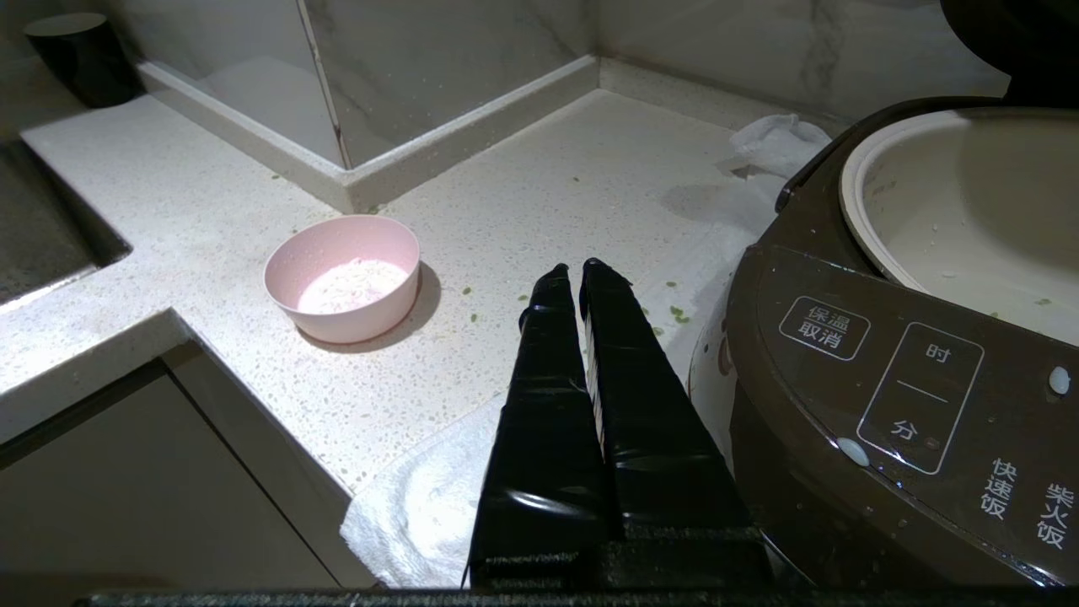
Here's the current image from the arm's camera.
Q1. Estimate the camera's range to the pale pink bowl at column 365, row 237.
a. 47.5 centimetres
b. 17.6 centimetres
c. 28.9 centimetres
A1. a. 47.5 centimetres

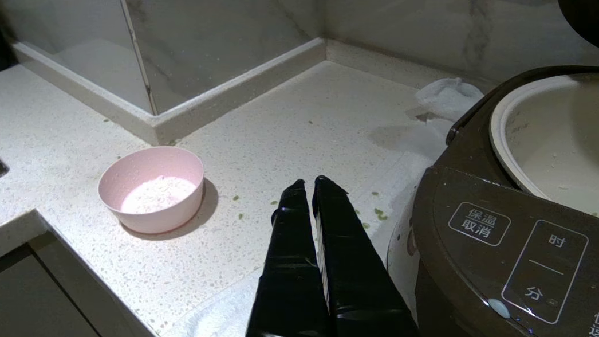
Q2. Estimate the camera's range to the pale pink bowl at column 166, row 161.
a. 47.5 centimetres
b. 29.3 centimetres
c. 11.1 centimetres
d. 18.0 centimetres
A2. a. 47.5 centimetres

